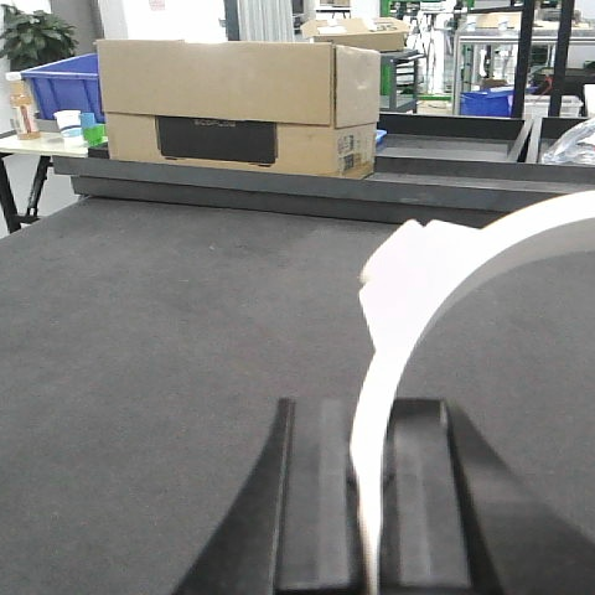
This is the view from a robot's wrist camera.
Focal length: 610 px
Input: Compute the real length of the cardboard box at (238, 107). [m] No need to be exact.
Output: 0.52 m.
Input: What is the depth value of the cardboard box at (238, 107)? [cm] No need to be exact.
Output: 109 cm, roughly.
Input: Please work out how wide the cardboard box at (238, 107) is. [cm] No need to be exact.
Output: 22 cm
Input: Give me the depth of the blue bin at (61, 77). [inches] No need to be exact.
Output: It's 73 in away.
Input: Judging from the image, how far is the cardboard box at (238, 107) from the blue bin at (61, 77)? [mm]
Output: About 1062 mm, straight-line.
